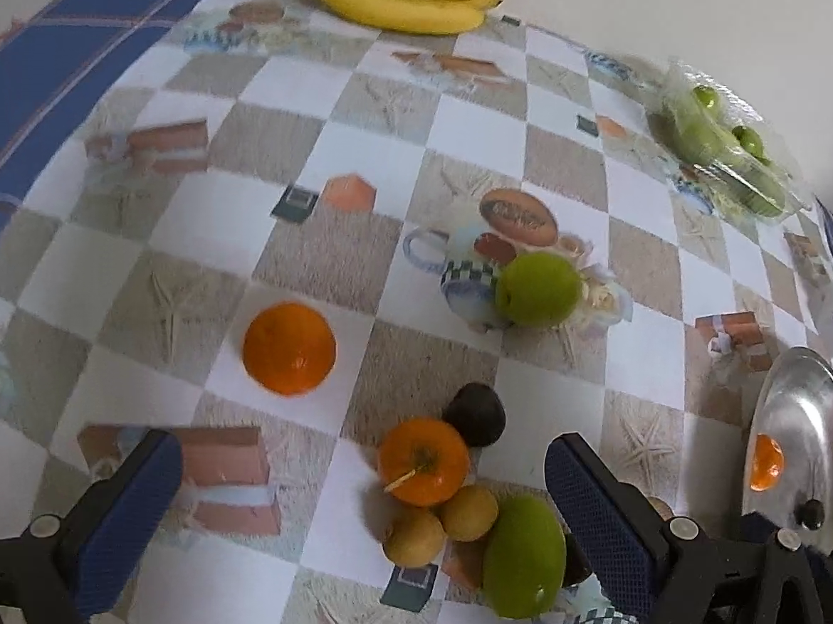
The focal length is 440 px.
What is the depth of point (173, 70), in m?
0.280
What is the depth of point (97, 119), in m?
0.255
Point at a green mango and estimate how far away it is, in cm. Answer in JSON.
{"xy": [524, 561], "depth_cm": 14.3}
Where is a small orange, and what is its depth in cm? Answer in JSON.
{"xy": [290, 345], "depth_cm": 17.0}
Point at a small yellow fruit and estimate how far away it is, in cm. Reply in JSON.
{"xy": [468, 515], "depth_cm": 15.8}
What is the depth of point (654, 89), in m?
0.352
